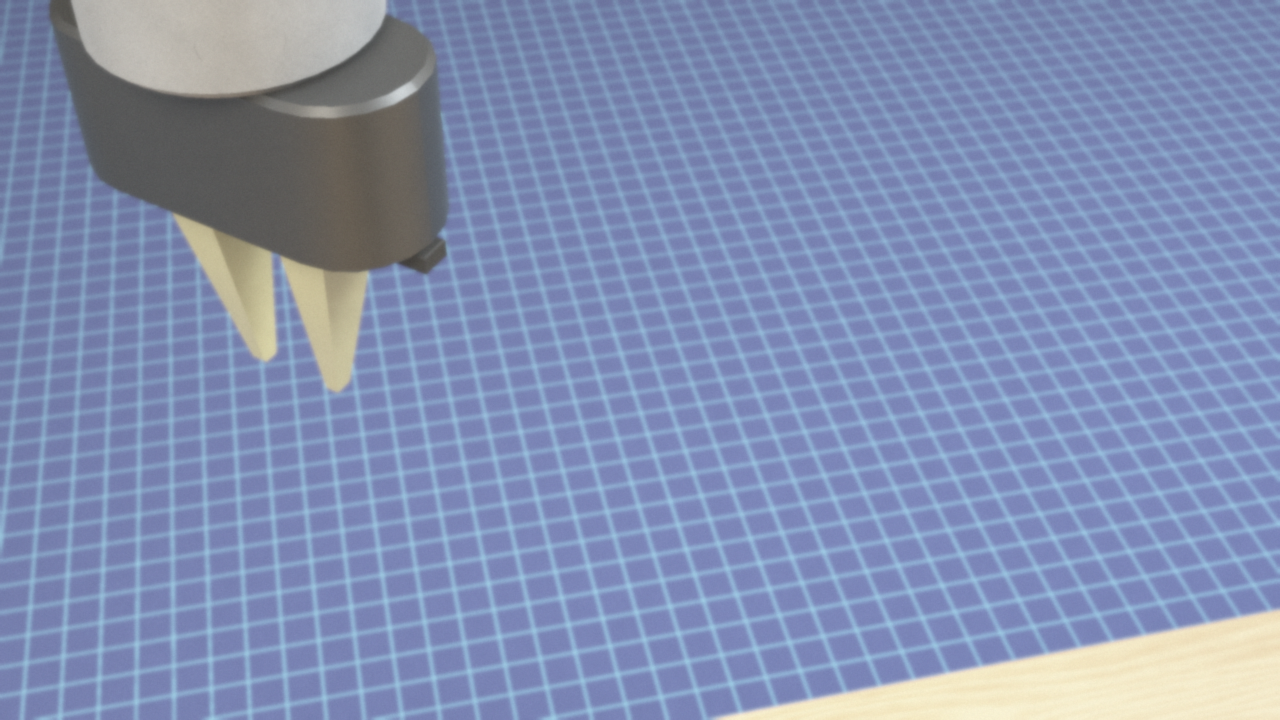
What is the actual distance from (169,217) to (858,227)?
840 millimetres

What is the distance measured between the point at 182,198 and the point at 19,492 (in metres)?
1.258

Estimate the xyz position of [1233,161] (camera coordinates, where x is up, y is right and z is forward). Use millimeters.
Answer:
(256, 767, 1982)

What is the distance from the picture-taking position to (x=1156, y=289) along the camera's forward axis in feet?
5.864

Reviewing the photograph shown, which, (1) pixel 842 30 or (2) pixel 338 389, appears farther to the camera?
(1) pixel 842 30

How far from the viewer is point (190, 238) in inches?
16.80

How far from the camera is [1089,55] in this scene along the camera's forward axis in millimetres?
2172

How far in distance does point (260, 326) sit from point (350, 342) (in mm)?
31

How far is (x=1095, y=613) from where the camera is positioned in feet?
4.702

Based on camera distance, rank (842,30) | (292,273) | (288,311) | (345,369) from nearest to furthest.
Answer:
(292,273), (345,369), (288,311), (842,30)

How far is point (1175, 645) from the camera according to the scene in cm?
54.7

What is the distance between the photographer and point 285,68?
351 millimetres

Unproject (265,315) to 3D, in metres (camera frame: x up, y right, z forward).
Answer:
(0.013, -0.110, 0.452)

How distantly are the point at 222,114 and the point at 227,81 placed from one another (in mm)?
18

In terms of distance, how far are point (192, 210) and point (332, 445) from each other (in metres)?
1.216

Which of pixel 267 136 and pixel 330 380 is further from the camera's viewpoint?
pixel 330 380

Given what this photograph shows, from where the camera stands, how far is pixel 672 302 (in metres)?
1.761

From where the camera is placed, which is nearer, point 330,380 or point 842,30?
point 330,380

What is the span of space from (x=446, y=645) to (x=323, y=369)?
0.992 meters

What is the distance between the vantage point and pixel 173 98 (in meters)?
0.370

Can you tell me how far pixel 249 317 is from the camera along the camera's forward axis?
445 millimetres

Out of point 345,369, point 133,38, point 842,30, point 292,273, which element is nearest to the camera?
point 133,38

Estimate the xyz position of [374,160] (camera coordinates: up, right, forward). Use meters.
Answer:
(0.047, -0.063, 0.363)
